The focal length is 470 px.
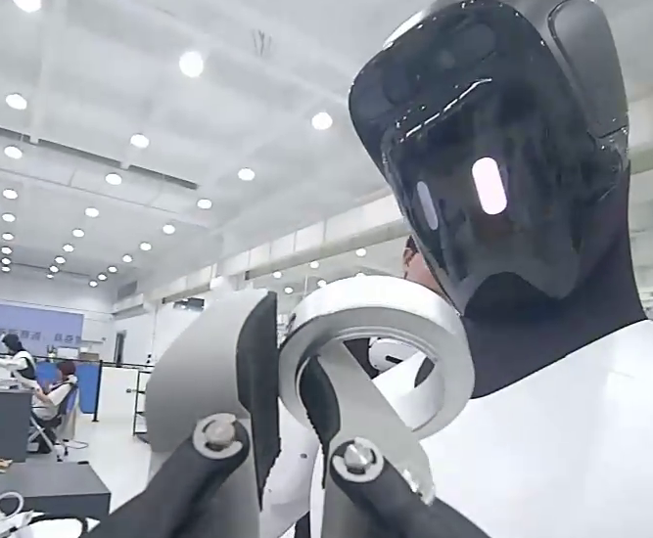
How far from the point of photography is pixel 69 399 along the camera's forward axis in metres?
4.867

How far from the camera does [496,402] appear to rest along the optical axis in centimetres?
28.9

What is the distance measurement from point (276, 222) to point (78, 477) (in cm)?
827.6

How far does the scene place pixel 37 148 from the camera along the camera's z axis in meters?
8.148

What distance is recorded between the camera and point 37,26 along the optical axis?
626.7cm

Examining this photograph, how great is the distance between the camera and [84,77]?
7.013 meters

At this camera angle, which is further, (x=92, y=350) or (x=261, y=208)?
(x=261, y=208)

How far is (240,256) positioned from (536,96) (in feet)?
30.905

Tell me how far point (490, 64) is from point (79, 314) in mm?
9587

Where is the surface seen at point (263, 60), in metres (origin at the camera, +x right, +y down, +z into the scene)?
(-0.857, -2.809, 6.674)

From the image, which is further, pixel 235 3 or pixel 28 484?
pixel 235 3

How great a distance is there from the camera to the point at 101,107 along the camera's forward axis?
296.23 inches

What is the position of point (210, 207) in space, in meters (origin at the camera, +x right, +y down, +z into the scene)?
(-2.320, -1.228, 9.510)

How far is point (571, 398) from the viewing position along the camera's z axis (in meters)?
0.275

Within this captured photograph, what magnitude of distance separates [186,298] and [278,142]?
3311 mm

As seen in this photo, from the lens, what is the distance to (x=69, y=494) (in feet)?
3.451

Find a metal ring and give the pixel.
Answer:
[379,305]

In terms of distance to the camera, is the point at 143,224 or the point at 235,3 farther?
the point at 143,224
